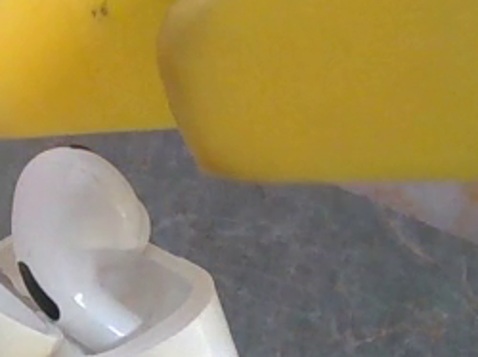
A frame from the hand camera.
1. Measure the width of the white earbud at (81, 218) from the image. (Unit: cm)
1.5
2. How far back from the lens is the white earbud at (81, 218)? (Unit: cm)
8.6
